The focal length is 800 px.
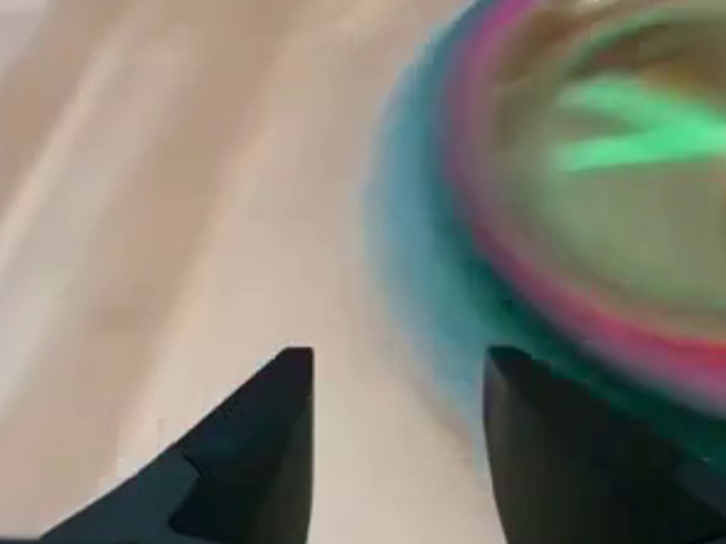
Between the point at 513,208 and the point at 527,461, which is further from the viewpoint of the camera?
the point at 513,208

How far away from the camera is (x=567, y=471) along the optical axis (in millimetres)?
79

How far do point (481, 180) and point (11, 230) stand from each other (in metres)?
0.195

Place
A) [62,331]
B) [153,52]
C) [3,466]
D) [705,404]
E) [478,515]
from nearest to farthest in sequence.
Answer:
1. [705,404]
2. [478,515]
3. [3,466]
4. [62,331]
5. [153,52]

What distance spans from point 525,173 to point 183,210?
13.5cm

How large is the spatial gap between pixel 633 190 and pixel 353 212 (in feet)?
0.327

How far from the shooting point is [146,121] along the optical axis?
1.122 ft

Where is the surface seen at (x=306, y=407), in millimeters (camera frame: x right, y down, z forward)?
(-6, 15, 87)

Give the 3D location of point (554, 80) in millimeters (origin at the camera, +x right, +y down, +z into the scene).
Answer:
(64, -65, 269)

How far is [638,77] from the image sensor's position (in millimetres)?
266

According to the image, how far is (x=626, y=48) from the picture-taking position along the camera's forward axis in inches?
10.66

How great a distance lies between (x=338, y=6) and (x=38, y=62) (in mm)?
150

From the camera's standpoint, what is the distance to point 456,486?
0.235 metres

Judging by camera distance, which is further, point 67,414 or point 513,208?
point 67,414

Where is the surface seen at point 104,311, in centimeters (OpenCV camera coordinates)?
(-9.5, 1.4, 28.9)

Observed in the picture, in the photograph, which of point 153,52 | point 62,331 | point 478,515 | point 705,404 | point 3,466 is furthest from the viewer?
point 153,52

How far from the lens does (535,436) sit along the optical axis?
8.7 centimetres

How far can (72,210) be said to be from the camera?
319 millimetres

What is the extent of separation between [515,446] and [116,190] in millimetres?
263

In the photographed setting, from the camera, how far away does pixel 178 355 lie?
27.4cm

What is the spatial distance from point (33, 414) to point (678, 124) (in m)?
0.234

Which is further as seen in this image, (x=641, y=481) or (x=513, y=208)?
(x=513, y=208)

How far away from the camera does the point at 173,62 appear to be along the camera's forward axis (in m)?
0.361
